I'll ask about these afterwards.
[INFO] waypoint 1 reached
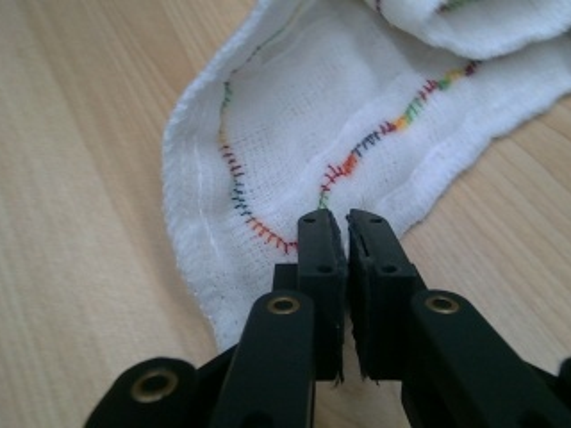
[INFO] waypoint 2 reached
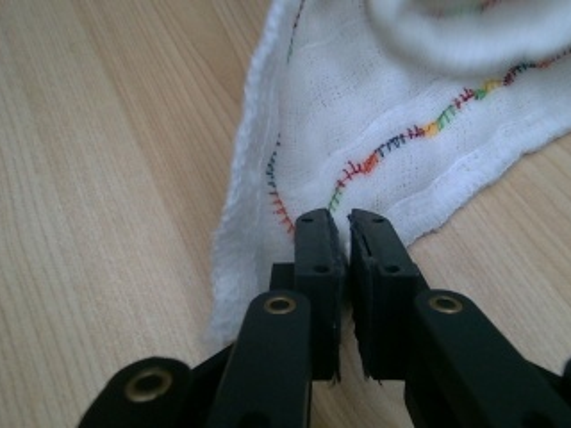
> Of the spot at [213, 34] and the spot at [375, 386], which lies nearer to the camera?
The spot at [375, 386]
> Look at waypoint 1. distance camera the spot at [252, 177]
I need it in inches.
4.3in
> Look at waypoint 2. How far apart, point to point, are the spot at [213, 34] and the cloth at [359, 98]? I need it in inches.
2.5in
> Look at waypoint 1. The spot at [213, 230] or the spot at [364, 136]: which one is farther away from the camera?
The spot at [364, 136]
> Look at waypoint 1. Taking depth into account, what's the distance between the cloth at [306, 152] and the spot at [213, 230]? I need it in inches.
1.5in
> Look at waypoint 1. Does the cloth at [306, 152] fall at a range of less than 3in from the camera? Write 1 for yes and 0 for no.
0
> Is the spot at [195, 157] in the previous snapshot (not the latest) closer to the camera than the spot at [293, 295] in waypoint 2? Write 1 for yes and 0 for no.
0
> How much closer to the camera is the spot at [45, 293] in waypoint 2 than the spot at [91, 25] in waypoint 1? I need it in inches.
1.7in
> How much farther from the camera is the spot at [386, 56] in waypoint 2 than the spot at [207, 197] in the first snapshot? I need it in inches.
1.5in
